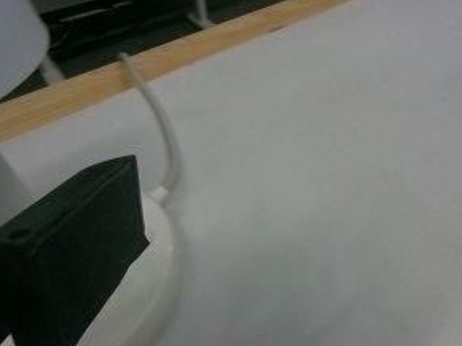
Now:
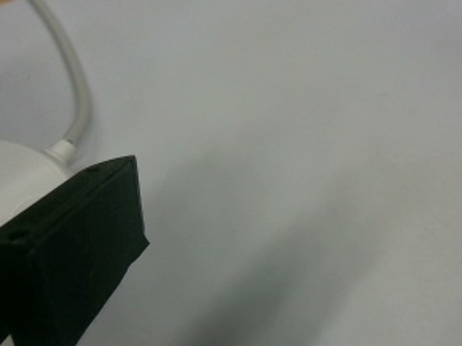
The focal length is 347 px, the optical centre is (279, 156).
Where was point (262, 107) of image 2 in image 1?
[320, 162]
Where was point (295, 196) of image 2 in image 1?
[353, 236]
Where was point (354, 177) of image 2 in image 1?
[408, 220]
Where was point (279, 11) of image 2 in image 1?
[333, 87]
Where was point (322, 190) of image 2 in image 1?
[378, 231]
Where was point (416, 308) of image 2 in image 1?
out of view
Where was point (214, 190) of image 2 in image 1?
[280, 229]
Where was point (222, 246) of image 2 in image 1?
[288, 276]
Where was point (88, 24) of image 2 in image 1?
[181, 103]
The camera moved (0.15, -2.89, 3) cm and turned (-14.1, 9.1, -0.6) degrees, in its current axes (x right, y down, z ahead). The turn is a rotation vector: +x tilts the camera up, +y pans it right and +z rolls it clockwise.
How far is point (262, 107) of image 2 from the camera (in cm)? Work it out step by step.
Match in image 1: (320, 162)
Lens distortion: small
Corrected for the turn = (320, 162) rotated by (14.1, -9.1, 0.6) degrees = (265, 75)
Disparity in y = 75 - 107 = -32 px
Pixels from centre = 75 - 156 = -81 px
Depth = (focal length * move down - pixels from centre * move ahead) / disparity = (347 * (-2.89) - (-81) * 3) / (-32) = (-1002.83 - (-243)) / (-32) = -759.83 / (-32) = 23.7 cm
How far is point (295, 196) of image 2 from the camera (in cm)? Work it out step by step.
Match in image 1: (353, 236)
Lens distortion: small
Corrected for the turn = (353, 236) rotated by (14.1, -9.1, 0.6) degrees = (295, 149)
Disparity in y = 149 - 196 = -47 px
Pixels from centre = 149 - 156 = -7 px
Depth = (focal length * move down - pixels from centre * move ahead) / disparity = (347 * (-2.89) - (-7) * 3) / (-47) = (-1002.83 - (-21)) / (-47) = -981.83 / (-47) = 20.9 cm
